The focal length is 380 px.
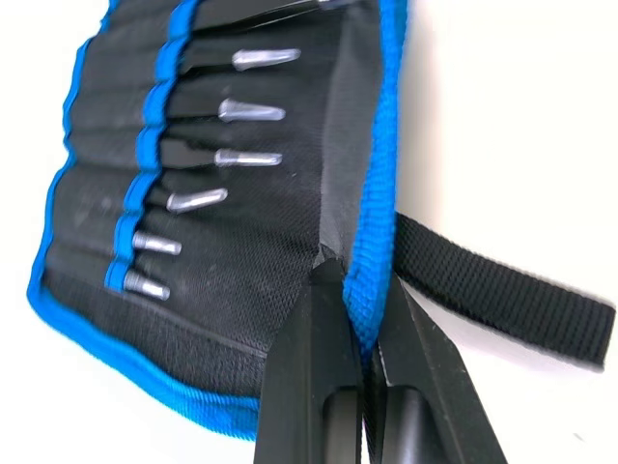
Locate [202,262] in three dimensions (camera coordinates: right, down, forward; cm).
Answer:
(-3.4, 1.0, 12.1)

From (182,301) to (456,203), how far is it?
0.284 ft

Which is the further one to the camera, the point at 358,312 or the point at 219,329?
the point at 219,329

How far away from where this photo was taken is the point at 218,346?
0.367ft

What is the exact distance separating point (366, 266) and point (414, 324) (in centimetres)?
1.5

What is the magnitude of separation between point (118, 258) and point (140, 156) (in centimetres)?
3.9

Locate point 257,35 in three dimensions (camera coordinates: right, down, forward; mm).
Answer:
(-18, -67, 131)

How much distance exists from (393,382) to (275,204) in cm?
7.0

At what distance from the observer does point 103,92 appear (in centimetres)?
16.2

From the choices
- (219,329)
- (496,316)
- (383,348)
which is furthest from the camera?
(219,329)

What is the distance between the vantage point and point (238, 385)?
4.21 inches

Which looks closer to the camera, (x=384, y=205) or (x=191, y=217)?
(x=384, y=205)

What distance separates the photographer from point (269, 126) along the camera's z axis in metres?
0.123

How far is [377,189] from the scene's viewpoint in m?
0.090

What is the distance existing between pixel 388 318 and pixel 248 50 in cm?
10.7

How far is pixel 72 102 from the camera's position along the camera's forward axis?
0.172 metres

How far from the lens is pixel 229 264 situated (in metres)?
0.116

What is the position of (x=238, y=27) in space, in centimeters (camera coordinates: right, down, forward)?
(-2.5, -7.2, 13.4)

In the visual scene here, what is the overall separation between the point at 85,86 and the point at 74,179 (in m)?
0.044

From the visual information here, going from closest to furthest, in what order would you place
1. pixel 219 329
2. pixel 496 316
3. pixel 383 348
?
pixel 383 348 → pixel 496 316 → pixel 219 329

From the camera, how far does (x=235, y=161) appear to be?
125 millimetres

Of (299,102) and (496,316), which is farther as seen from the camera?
(299,102)

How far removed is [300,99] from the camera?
12.0cm
